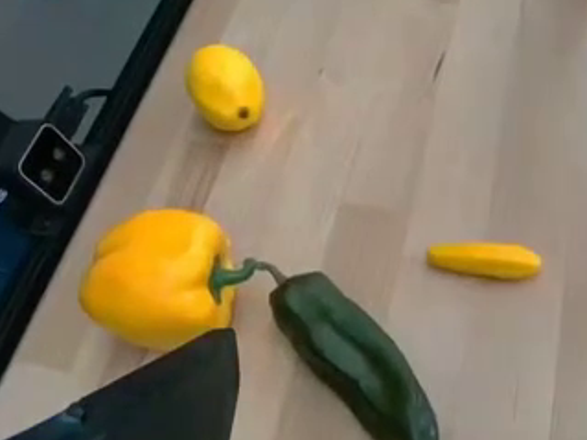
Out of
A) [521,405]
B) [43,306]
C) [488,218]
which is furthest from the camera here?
[43,306]

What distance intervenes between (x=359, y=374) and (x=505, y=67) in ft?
0.825

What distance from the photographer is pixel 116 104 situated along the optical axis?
0.503m

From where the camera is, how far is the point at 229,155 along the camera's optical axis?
1.458 feet

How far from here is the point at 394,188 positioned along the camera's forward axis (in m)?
0.386

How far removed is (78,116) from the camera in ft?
1.578

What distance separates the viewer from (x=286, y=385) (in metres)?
0.333

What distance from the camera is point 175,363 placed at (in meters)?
0.091

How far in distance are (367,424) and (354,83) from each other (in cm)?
25.5

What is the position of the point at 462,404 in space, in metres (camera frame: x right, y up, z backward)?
(0.088, -0.096, -0.297)

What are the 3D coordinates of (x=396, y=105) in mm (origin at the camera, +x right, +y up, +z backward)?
(74, 81, -426)

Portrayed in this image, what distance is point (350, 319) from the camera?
0.314m

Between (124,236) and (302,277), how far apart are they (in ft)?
0.342

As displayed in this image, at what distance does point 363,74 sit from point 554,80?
0.138 metres

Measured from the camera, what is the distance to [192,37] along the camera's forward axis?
53.5cm

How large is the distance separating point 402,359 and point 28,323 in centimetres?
26.3

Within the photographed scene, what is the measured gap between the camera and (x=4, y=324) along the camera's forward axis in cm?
41.5

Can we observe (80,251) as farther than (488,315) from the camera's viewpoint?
Yes

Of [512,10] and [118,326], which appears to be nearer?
[118,326]

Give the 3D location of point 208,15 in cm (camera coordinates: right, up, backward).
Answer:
(-7.1, 17.7, -54.6)

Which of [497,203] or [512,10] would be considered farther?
[512,10]

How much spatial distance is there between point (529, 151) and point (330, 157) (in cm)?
13.3

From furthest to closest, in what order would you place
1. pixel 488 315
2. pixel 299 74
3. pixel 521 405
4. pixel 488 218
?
pixel 299 74
pixel 488 218
pixel 488 315
pixel 521 405
